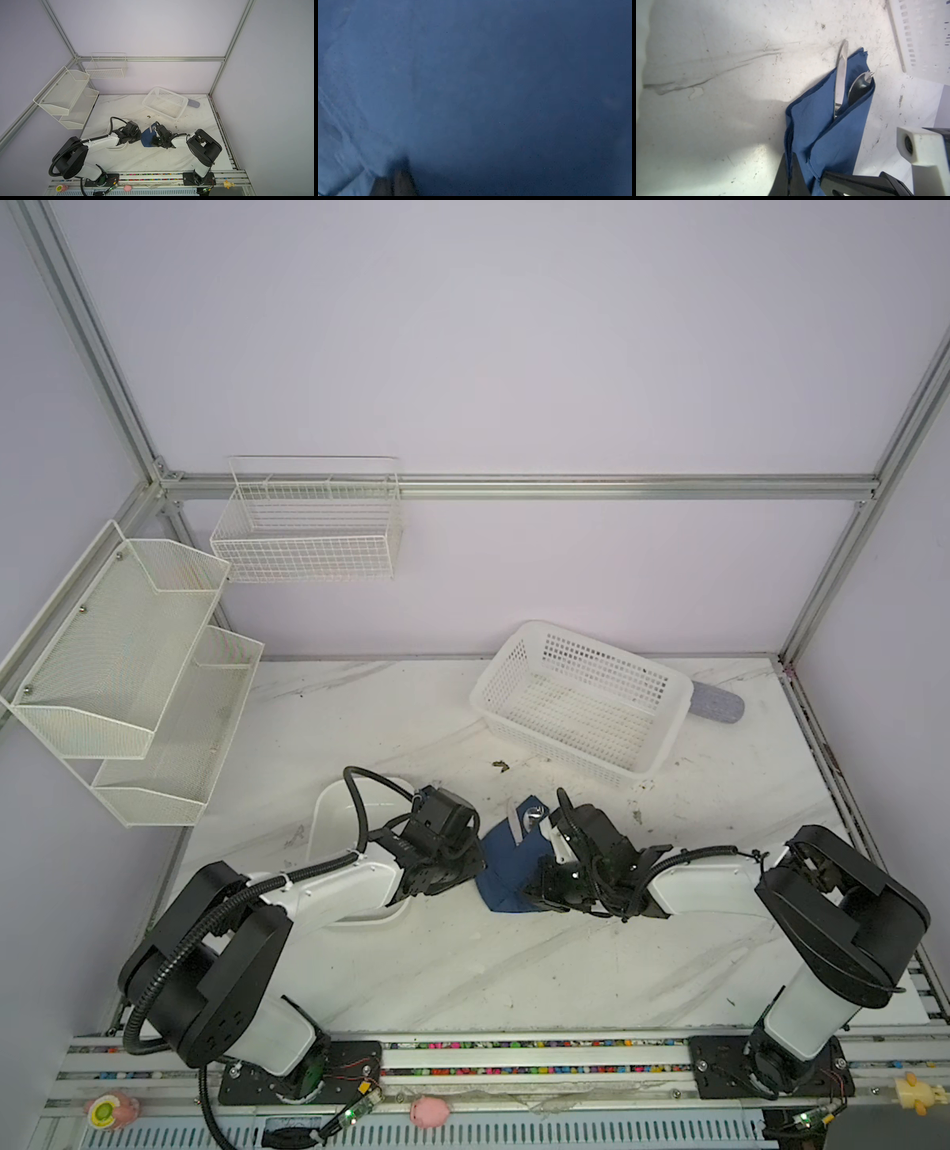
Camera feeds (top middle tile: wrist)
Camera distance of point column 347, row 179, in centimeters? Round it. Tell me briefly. It's roughly 11 cm from the lens.
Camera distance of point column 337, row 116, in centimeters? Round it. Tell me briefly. It's roughly 10 cm from the lens.
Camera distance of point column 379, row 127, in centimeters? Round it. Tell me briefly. It's roughly 9 cm from the lens.
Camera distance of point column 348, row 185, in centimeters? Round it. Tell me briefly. It's roughly 11 cm from the lens.
